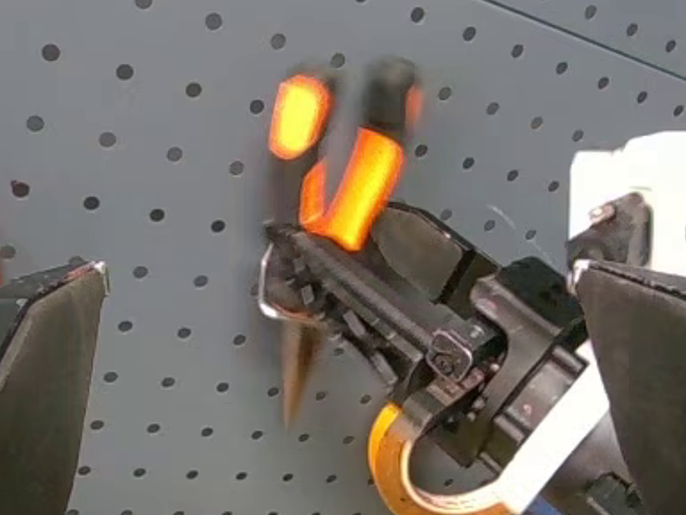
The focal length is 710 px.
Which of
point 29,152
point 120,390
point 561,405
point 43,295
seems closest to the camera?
point 43,295

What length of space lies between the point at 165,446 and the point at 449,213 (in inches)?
6.74

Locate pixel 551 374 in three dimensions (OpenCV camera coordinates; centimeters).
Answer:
(5.1, 2.9, 18.1)

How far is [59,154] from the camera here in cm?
24.8

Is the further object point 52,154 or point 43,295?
point 52,154

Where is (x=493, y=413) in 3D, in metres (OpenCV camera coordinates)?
(0.038, 0.040, 0.186)

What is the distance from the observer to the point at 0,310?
0.254 feet

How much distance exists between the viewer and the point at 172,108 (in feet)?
0.84

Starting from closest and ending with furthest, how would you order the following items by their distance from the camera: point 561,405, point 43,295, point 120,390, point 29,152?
point 43,295 < point 561,405 < point 29,152 < point 120,390

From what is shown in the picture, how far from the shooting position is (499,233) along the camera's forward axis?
35.2 centimetres

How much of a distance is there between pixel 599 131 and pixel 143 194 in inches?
8.72

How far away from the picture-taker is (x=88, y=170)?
25.5 cm

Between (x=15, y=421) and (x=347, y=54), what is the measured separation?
0.23m

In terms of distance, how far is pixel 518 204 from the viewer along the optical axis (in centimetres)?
35.0

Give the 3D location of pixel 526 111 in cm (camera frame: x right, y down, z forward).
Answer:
(8.4, -6.7, 32.9)

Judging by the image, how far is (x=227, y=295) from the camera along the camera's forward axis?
0.30 m

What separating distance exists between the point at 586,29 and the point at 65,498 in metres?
0.31

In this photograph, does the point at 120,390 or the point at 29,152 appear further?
the point at 120,390

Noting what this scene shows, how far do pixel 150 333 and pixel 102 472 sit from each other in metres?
0.07

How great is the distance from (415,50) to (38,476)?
0.817 feet

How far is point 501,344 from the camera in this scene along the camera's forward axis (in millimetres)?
191

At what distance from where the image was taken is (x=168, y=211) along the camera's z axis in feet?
0.90
